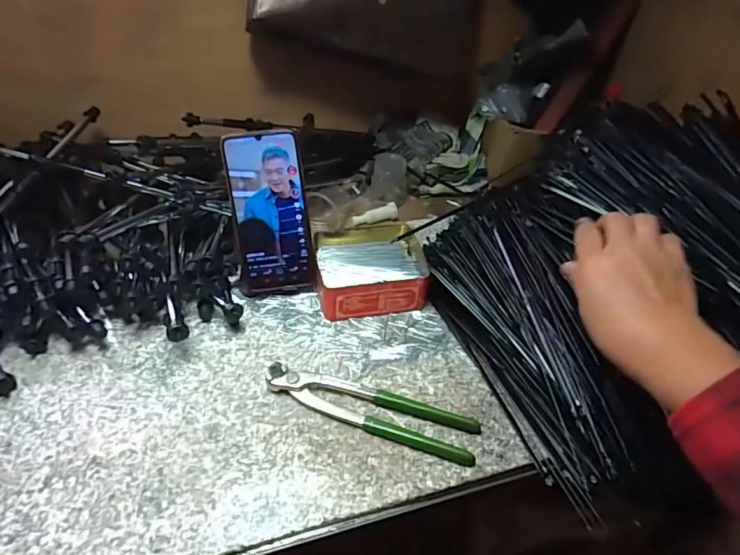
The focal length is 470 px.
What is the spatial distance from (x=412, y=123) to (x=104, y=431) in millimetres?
655

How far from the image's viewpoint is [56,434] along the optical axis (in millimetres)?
412

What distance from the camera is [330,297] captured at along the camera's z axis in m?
0.506

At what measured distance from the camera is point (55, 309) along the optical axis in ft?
1.546

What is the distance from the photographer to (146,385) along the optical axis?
45.2 centimetres

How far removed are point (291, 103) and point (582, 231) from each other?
540 mm

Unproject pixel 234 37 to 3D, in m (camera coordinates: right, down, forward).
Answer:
(-0.197, -0.349, 0.678)

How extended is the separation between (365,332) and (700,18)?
664mm

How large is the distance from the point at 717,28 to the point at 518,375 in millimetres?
585

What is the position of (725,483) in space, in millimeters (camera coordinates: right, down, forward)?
(207, 120, 275)

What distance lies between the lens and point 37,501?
0.373 metres

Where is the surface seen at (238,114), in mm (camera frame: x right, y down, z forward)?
(-207, -257, 738)

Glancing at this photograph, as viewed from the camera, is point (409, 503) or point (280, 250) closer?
point (409, 503)

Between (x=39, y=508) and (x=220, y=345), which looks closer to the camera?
(x=39, y=508)

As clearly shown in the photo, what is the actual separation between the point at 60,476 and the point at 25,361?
0.464ft

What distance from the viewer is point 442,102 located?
0.803 meters

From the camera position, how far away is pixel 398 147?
0.751 metres

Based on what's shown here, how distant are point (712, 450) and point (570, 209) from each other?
31.8cm

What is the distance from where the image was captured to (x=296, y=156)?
0.484 meters

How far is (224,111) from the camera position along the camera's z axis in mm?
728

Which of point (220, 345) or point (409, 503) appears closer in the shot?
point (409, 503)

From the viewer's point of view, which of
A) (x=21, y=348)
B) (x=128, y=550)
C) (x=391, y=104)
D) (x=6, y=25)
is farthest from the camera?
(x=391, y=104)

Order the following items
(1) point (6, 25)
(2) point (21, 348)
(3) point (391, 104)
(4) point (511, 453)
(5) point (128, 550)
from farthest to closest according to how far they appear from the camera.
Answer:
1. (3) point (391, 104)
2. (1) point (6, 25)
3. (2) point (21, 348)
4. (4) point (511, 453)
5. (5) point (128, 550)
